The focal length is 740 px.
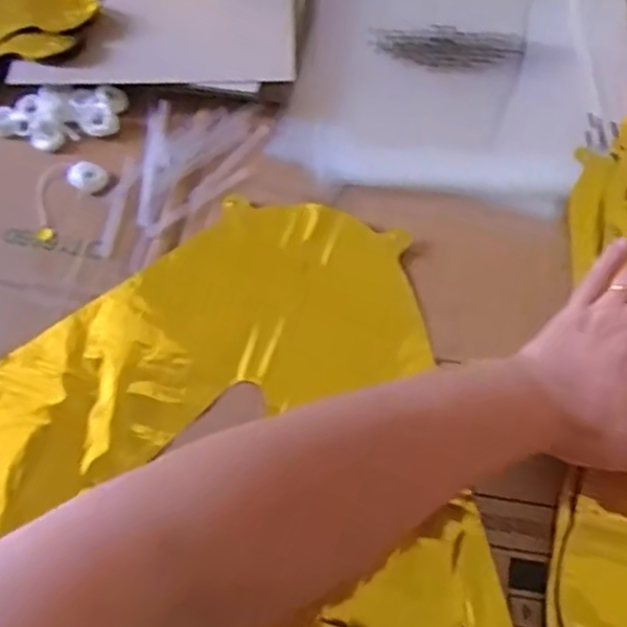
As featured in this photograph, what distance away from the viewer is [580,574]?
36.7 cm

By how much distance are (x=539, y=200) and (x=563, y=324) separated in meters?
0.122

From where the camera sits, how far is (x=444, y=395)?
320 mm

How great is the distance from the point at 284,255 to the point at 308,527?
0.236 meters

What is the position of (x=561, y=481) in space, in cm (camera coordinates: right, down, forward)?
(13.4, 9.0, 39.4)

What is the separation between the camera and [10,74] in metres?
0.525

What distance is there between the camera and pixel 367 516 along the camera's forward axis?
283mm

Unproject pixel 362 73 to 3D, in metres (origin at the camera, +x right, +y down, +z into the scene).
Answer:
(0.037, -0.176, 0.547)

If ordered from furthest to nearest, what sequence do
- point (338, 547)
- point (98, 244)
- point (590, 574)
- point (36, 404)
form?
point (98, 244)
point (36, 404)
point (590, 574)
point (338, 547)

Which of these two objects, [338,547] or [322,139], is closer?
[338,547]

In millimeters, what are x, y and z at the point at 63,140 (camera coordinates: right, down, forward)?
(-172, -119, 518)

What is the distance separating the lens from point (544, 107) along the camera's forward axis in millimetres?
529

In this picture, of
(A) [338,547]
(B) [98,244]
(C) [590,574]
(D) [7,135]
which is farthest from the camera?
(D) [7,135]

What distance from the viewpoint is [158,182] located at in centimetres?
49.6

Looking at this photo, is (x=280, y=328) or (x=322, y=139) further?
(x=322, y=139)

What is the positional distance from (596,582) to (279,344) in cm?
21.2

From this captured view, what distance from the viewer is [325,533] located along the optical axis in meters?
0.268

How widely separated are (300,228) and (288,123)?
0.309ft

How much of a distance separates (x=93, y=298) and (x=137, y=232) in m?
0.054

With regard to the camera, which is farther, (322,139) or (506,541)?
(322,139)

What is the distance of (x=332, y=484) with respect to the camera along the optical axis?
26.9 centimetres

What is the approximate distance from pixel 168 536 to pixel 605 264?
1.006 ft

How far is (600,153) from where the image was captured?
1.674 ft
